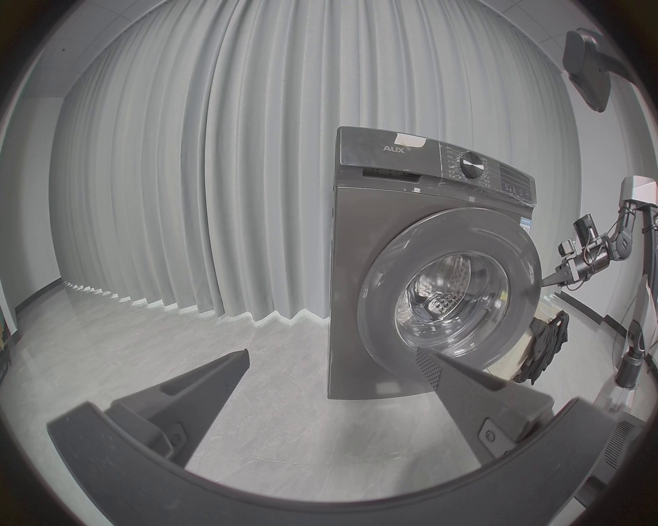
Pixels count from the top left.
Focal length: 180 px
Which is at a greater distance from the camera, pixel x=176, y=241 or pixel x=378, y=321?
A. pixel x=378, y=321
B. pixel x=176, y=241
B
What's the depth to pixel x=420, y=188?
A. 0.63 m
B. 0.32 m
B
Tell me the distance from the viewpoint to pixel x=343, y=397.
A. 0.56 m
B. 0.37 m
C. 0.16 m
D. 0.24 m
A
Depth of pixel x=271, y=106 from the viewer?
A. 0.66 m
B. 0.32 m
A
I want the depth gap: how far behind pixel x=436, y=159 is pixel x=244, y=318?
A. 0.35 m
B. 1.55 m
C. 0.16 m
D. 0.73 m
D
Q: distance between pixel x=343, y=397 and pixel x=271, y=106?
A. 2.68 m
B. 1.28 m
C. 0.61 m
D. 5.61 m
B
